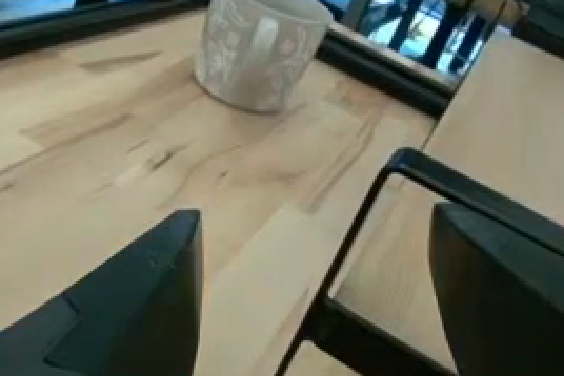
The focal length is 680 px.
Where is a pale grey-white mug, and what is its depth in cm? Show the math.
Pixel: (259, 43)
Endpoints: (203, 25), (310, 64)
Span in the image = sqrt((310 - 203)^2 + (64 - 25)^2) = 114 px
Actual span: about 9.3 cm
Distance = focal length * actual span / span in the image = 680 * 9.3 / 114 = 55.5 cm
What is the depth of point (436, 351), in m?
0.14
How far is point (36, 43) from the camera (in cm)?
52.1
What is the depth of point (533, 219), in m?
0.12
